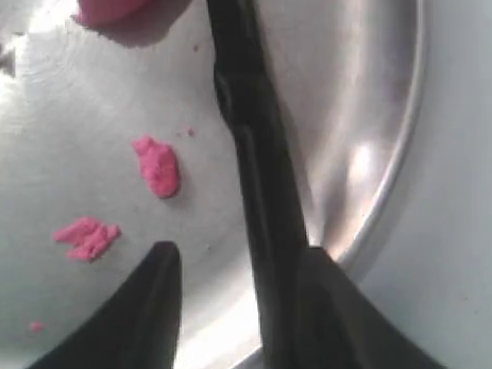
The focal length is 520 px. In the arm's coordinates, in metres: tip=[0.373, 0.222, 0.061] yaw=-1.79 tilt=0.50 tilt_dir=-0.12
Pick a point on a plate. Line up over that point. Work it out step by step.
Plate: pixel (17, 149)
Spot straight below the gripper: (251, 298)
Gap right in the picture ≈ -0.081 m
Gap up in the picture ≈ 0.048 m
Picture right, in the arm's axes = (cos(yaw), sin(yaw)) = (cos(-1.79), sin(-1.79)) = (-0.217, -0.976)
Picture up, in the arm's axes = (-sin(yaw), cos(yaw)) = (0.976, -0.217)
Move = gap right · picture right + gap up · picture up = -0.081 · (-0.217, -0.976) + 0.048 · (0.976, -0.217) = (0.064, 0.069) m
New position = tip + move = (0.373, 0.222) + (0.064, 0.069) = (0.437, 0.291) m
Distance to move = √(0.064² + 0.069²) = 0.094 m
Lined up to begin with (within 0.02 m)? 0.094 ≥ 0.02, so no
